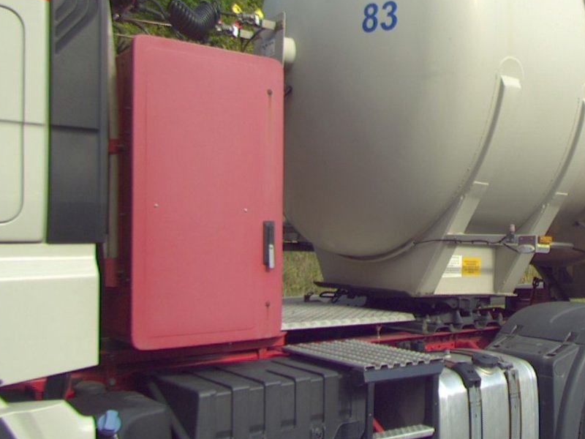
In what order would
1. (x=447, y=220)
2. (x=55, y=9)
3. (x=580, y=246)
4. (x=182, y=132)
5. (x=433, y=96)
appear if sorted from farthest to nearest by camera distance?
(x=580, y=246) → (x=447, y=220) → (x=433, y=96) → (x=182, y=132) → (x=55, y=9)

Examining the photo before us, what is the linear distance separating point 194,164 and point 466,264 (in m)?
1.96

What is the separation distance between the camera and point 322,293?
463cm

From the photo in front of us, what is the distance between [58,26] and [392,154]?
6.05 ft

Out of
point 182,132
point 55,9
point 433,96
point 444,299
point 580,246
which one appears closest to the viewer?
point 55,9

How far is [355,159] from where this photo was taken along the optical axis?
12.6ft

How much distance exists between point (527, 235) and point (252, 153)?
6.28 feet

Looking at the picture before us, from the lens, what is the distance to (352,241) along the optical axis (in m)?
4.16

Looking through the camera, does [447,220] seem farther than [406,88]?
Yes

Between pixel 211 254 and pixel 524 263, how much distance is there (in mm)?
2122

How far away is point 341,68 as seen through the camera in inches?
150

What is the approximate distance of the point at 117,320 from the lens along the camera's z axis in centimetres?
300

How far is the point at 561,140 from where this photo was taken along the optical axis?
374 centimetres

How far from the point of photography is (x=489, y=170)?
3564mm

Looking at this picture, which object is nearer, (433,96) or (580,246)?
(433,96)

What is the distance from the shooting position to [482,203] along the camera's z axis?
12.1 feet

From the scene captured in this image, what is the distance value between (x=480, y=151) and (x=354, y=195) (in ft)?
2.49

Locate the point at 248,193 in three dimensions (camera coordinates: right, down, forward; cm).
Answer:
(-15, -9, 286)

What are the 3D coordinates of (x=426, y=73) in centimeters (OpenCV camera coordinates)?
(65, -68, 345)

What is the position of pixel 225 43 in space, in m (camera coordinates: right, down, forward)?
(-0.25, -0.67, 2.97)

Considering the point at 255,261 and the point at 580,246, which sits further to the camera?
the point at 580,246

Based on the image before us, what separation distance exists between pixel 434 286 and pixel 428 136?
2.81 feet

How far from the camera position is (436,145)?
3.49 meters
